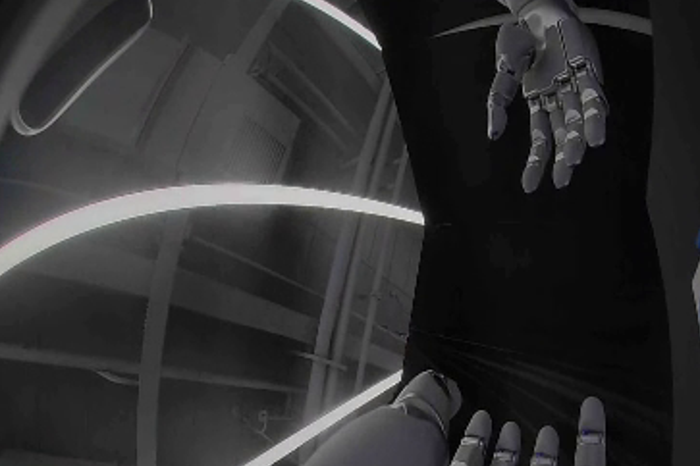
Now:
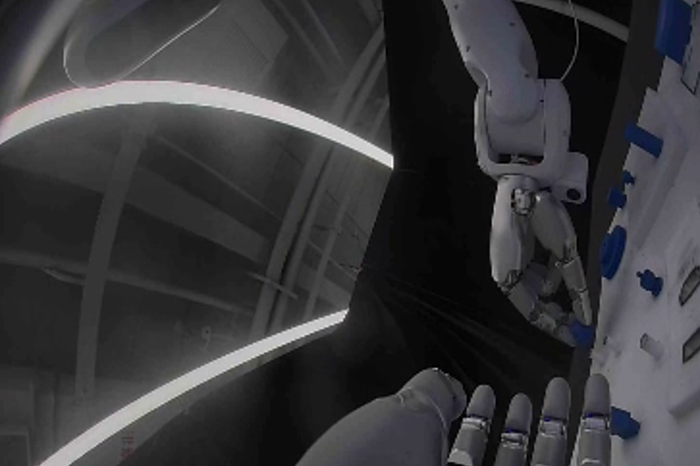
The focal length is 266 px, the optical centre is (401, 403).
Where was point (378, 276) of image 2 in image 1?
[428, 338]
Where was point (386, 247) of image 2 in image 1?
[431, 307]
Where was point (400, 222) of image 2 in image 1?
[441, 279]
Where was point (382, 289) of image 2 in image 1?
[433, 351]
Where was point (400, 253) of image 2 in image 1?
[445, 311]
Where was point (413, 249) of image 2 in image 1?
[458, 304]
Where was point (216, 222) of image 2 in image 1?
[261, 310]
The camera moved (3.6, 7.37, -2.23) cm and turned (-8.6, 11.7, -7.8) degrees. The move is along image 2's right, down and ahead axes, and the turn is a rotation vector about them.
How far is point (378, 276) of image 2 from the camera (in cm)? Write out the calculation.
Same point in image 1: (428, 338)
Lens distortion: too large to triangulate
Estimated depth ~ 148.8 cm
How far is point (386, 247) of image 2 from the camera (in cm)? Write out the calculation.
Same point in image 1: (431, 307)
Lens distortion: too large to triangulate
Estimated depth ~ 146.8 cm
